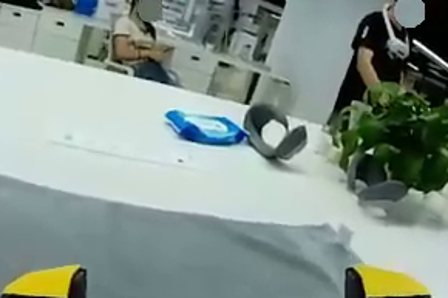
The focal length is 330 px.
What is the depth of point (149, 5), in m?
2.163
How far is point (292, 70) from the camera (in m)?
3.561
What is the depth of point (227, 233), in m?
0.412
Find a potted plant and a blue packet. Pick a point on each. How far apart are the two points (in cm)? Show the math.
Potted plant: pixel (393, 136), depth ≈ 70.1 cm
Blue packet: pixel (201, 128), depth ≈ 71.5 cm
Gap in the image plane ≈ 44.7 cm
Depth gap = 71.5 - 70.1 = 1.4 cm
Straight-line distance = sqrt(gap in the image plane^2 + depth gap^2) = sqrt(44.7^2 + 1.4^2) = 44.7 cm
